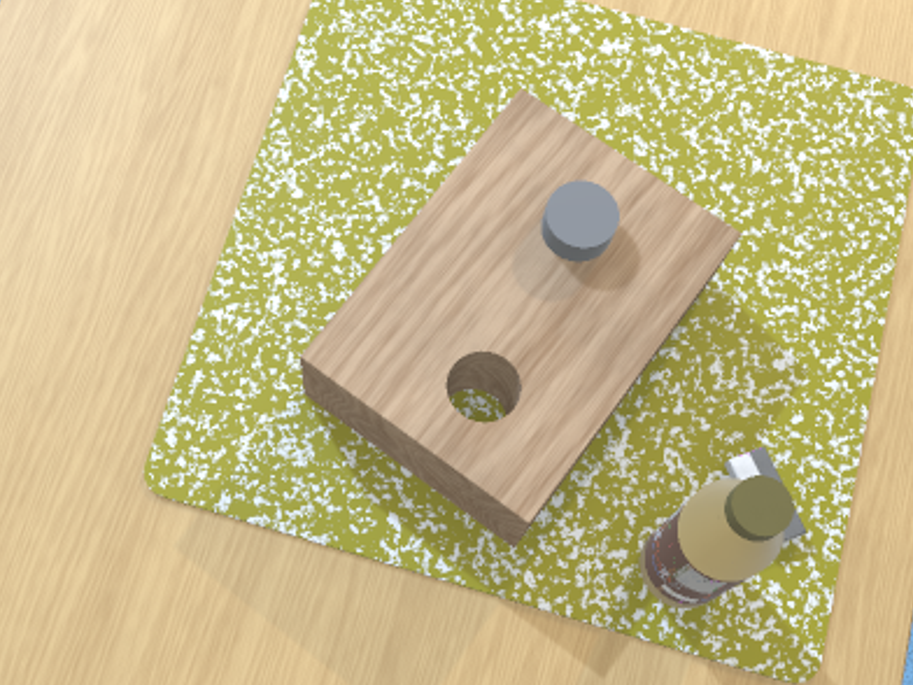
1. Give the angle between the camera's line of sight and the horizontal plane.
70 degrees.
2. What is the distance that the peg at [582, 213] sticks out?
2.0 cm.
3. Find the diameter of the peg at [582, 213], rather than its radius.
4.3 cm.
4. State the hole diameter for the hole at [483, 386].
4.2 cm.
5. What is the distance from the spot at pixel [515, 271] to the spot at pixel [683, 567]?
19.4 cm.
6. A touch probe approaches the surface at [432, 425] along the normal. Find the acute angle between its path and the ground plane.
90 degrees.
